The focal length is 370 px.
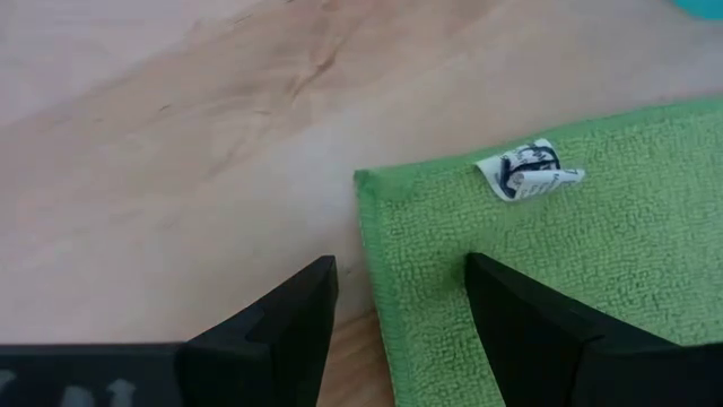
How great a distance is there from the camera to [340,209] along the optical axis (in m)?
0.11

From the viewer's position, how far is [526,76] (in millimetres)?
116

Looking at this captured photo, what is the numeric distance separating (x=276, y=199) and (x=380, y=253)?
0.114ft

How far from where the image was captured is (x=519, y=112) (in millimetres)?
114

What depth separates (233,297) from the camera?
0.10 m

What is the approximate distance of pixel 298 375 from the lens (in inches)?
2.75

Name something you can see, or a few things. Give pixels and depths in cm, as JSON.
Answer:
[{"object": "small white care tag", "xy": [528, 171], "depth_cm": 10.6}]

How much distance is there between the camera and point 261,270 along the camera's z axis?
10.6 cm

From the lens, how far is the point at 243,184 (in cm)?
10.8

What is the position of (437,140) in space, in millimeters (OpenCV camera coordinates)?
(22, -20, 112)

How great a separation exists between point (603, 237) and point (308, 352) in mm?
94

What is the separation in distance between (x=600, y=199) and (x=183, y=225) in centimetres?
12.6

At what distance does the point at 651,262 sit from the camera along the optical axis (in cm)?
11.1

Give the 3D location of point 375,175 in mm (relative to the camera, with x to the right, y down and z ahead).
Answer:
(3, -10, 110)

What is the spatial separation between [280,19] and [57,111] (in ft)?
0.24
